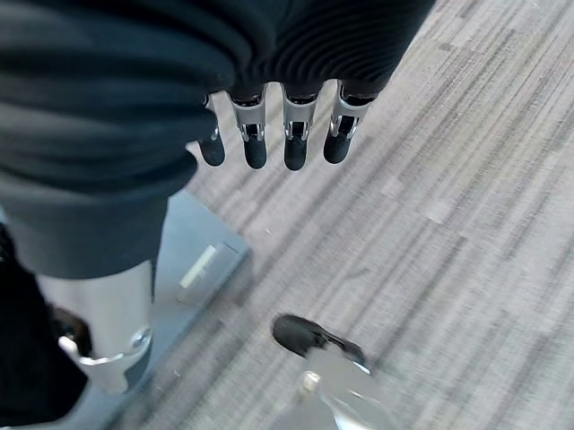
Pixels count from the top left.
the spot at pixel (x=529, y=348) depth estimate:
462 millimeters
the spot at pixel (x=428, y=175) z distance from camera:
609 millimeters
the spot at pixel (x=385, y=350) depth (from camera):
518 millimeters
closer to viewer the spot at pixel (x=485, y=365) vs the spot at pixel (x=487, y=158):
the spot at pixel (x=485, y=365)
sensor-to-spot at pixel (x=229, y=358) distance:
584 millimeters
